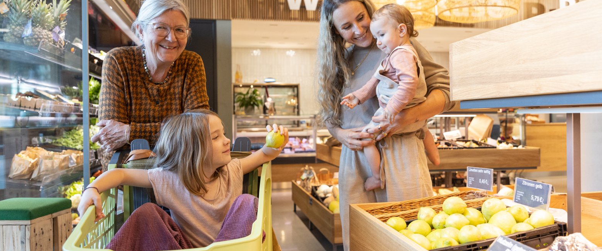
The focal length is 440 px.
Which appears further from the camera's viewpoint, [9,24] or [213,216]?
[9,24]

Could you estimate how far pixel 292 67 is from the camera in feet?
34.5

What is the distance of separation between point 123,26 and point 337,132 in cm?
299

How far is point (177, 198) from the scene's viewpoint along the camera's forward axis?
1.64 m

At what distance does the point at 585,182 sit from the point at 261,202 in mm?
3726

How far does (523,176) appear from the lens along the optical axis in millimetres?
7527

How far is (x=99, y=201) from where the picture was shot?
4.55ft

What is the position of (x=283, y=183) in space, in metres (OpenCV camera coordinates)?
(-0.28, 0.94, 7.26)

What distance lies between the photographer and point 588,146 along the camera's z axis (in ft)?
12.4

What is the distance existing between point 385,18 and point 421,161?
60 centimetres

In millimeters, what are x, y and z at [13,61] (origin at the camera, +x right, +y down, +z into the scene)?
(-1558, -346, 2466)

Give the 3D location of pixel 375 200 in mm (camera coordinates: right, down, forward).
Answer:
(318, 318, 1862)

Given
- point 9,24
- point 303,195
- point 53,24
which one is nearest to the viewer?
point 9,24

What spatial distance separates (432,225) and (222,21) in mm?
6445

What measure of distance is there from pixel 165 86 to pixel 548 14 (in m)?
1.49

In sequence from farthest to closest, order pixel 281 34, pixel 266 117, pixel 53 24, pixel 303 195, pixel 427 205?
pixel 281 34 → pixel 266 117 → pixel 303 195 → pixel 53 24 → pixel 427 205

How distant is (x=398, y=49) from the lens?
66.4 inches

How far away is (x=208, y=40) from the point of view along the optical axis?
23.7 ft

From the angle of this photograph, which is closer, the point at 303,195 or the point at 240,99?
the point at 303,195

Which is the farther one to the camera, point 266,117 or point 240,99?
point 240,99

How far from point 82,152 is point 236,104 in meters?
6.10

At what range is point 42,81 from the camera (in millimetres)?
2821

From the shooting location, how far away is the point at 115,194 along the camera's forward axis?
5.42 ft
